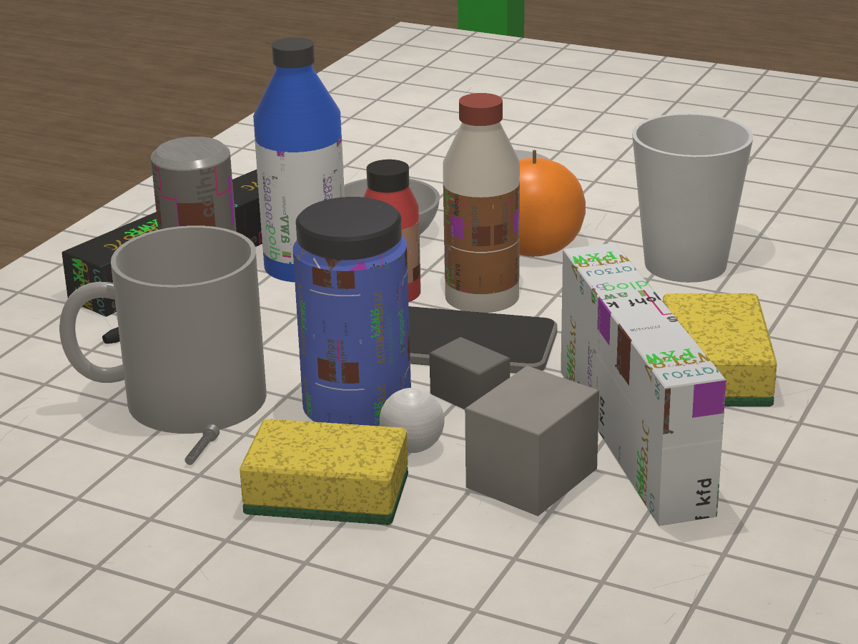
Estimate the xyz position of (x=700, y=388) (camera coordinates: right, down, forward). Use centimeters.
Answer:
(14.9, 3.7, 94.1)

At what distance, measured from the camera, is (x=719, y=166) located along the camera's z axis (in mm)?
1203

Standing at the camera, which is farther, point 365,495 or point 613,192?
point 613,192

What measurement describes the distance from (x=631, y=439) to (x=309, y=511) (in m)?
0.19

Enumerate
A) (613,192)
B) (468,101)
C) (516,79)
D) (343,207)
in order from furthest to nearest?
(516,79) > (613,192) > (468,101) > (343,207)

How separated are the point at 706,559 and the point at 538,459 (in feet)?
0.36

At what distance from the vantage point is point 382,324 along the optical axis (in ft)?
3.41

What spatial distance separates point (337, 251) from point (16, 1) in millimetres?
4002

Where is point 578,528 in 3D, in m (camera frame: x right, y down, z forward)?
(0.086, 0.118, 0.977)

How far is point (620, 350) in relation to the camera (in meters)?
1.00

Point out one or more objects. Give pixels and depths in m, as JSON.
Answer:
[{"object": "box", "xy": [643, 383], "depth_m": 0.970}, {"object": "sponge", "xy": [324, 471], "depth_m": 0.976}]

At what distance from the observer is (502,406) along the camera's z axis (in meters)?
0.99

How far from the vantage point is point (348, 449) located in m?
1.00

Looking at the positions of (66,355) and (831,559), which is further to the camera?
(66,355)

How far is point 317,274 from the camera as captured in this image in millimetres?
1023

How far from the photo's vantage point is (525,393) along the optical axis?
3.297 feet

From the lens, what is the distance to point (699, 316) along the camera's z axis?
113.6cm

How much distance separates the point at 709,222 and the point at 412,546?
39.1 cm
